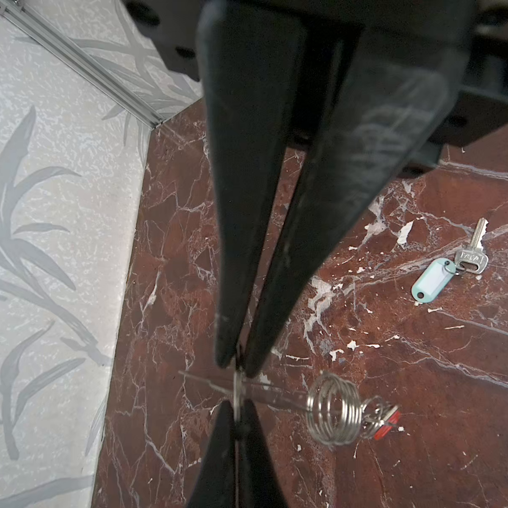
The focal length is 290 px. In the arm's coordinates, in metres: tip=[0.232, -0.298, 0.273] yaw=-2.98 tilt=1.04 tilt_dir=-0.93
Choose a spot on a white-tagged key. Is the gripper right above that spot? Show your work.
White-tagged key: pixel (470, 258)
Going straight down, the gripper lands at: (398, 393)
Offset right in the image ≈ 0.089 m
Offset up in the image ≈ 0.114 m
Image right, in the arm's axes = (cos(yaw), sin(yaw)) = (cos(-2.98), sin(-2.98)) = (-0.987, -0.161)
Image up, in the arm's axes = (-sin(yaw), cos(yaw)) = (0.161, -0.987)
Move = offset right · image right + offset up · image up = 0.089 · (-0.987, -0.161) + 0.114 · (0.161, -0.987) = (-0.069, -0.127) m
Goal = tip + move = (0.232, -0.298) + (-0.069, -0.127) = (0.163, -0.425) m
Length of the move = √((-0.069)² + (-0.127)²) = 0.145 m
Lined up (within 0.02 m)? 0.145 ≥ 0.02, so no
